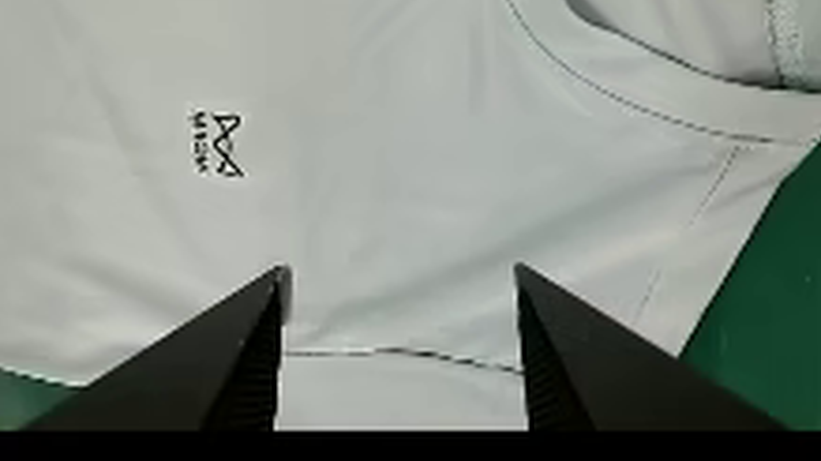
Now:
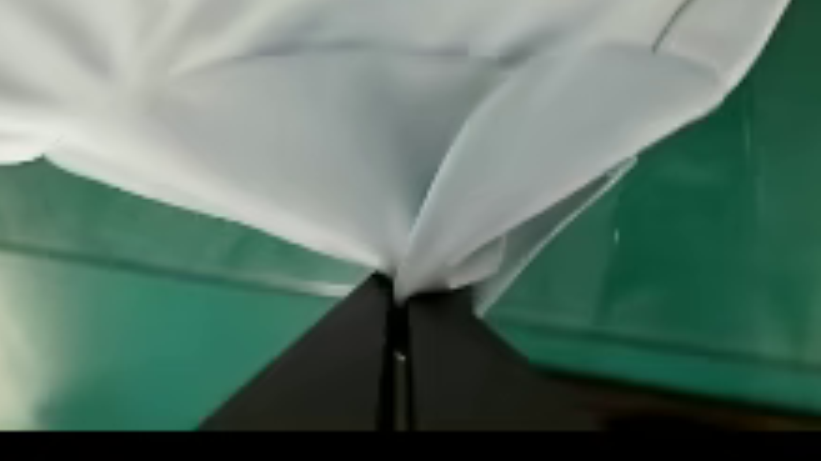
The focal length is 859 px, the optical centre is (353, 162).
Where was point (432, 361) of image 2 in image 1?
on the gripper
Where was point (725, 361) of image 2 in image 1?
out of view
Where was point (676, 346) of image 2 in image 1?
out of view
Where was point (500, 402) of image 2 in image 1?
on the gripper
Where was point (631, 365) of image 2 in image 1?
out of view
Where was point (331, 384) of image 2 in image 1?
on the gripper
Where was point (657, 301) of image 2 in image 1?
out of view
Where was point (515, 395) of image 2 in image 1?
on the gripper
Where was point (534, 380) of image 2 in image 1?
on the gripper
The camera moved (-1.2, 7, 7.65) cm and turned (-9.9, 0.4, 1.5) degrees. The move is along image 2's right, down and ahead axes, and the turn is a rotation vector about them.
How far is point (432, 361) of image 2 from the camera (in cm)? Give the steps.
In image 1: it moves with the camera, so can't triangulate
Depth by eye ≈ 12.4 cm
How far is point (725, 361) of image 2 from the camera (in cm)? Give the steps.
In image 1: out of view, so can't triangulate
Depth by eye ≈ 30.8 cm
